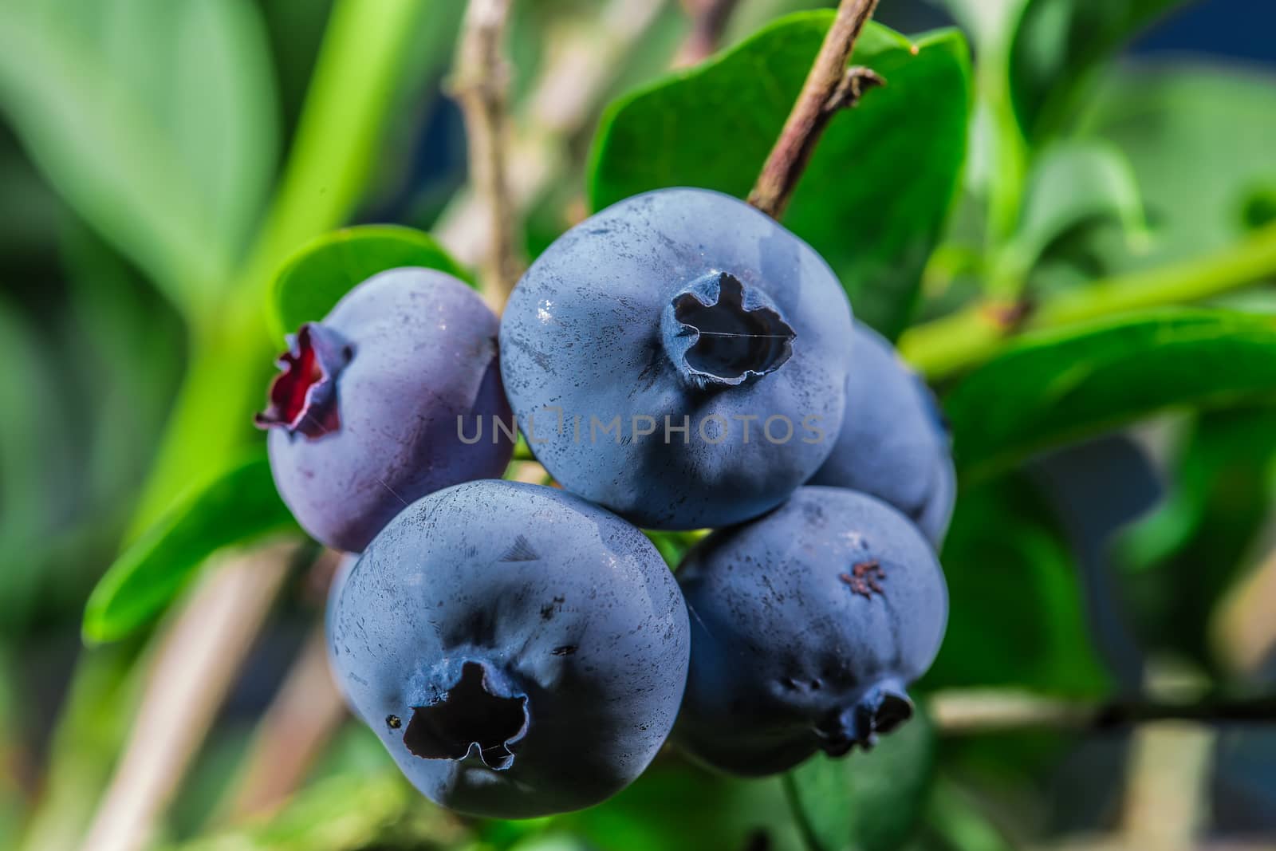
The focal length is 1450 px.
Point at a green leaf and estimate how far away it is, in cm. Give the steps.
Location: (848, 168)
Endpoints: (608, 112), (957, 176)
Span in pixels = sqrt((957 - 608)**2 + (176 - 112)**2) = 355 px
Real span ~ 2.0 cm
Depth = focal length * real span / span in pixels = 1450 * 2.0 / 355 = 8.2 cm
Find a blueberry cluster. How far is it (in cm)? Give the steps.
Location: (632, 444)
Endpoints: (295, 510), (948, 506)
Span in pixels = sqrt((948 - 295)**2 + (510 - 506)**2) = 653 px
Real span ~ 3.0 cm
Depth = focal length * real span / span in pixels = 1450 * 3.0 / 653 = 6.7 cm
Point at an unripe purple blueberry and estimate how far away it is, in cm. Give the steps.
Location: (386, 403)
Endpoints: (301, 525), (470, 289)
Span in pixels = sqrt((470 - 301)**2 + (525 - 289)**2) = 290 px
Real span ~ 1.4 cm
Depth = focal length * real span / span in pixels = 1450 * 1.4 / 290 = 7.0 cm
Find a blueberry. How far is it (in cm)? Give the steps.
Location: (513, 647)
Endpoints: (344, 581), (674, 714)
Span in pixels = sqrt((674 - 344)**2 + (714 - 581)**2) = 356 px
Real span ~ 1.5 cm
Depth = focal length * real span / span in pixels = 1450 * 1.5 / 356 = 6.1 cm
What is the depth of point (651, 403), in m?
0.06
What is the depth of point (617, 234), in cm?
6.5
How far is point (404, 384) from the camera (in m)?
0.07
